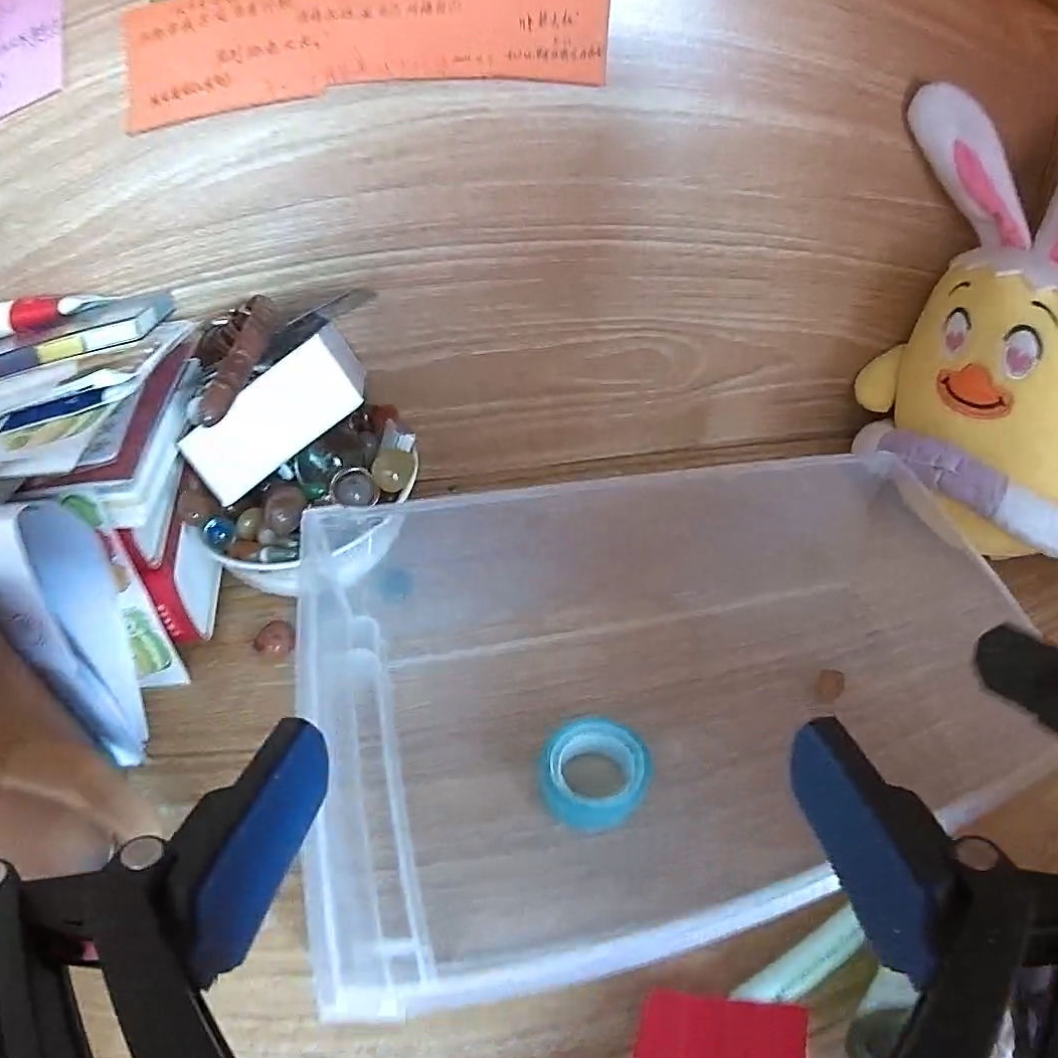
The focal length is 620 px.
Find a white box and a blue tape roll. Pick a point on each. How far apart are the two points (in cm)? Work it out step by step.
White box: at (306, 393), depth ≈ 21.4 cm
Blue tape roll: at (579, 738), depth ≈ 21.4 cm
Offset in the image plane ≈ 16.3 cm
Depth offset = 21.4 - 21.4 = 0.0 cm
Total distance = sqrt(offset in the image plane^2 + depth offset^2) = sqrt(16.3^2 + 0.0^2) = 16.3 cm
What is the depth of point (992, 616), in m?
0.207
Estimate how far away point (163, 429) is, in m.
0.201
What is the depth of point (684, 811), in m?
0.216
